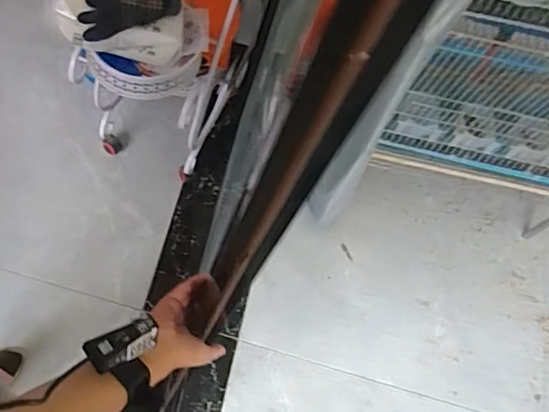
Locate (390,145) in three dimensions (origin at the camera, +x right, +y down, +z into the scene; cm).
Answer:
(27.4, -14.8, 149.4)

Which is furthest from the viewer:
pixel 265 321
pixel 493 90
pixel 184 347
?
pixel 265 321

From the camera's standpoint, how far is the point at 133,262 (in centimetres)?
146.7

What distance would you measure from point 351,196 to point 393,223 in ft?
0.623

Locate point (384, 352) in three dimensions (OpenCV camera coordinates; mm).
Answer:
(275, 400, 1496)

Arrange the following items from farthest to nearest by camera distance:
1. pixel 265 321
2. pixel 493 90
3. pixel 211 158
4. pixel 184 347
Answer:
pixel 211 158
pixel 265 321
pixel 493 90
pixel 184 347

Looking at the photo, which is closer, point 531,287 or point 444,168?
point 444,168

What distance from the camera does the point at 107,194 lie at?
4.996ft

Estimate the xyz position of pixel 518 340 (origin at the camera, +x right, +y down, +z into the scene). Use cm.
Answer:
(63.9, 38.1, 163.0)

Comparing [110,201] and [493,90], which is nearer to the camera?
[493,90]

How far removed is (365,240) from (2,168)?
3.530 ft

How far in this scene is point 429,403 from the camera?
4.798 ft

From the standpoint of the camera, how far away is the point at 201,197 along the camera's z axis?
1.591m

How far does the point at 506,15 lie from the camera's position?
1.139m

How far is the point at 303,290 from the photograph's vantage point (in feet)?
4.975

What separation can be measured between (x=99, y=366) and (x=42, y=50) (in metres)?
1.471

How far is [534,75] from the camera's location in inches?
49.54

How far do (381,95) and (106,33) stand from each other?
1.854ft

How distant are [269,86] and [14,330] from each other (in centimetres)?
102.1

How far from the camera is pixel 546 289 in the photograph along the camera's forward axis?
173.0 cm

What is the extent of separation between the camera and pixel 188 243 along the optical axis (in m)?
1.522

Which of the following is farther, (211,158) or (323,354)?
(211,158)

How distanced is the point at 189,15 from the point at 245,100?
568mm
